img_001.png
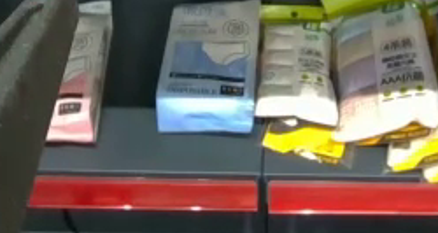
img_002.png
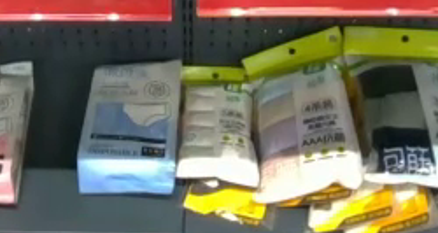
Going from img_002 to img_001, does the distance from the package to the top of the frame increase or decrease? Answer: decrease
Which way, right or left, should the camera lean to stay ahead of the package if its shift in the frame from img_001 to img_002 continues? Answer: left
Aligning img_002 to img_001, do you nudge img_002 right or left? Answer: right
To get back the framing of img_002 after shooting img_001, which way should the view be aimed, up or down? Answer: up
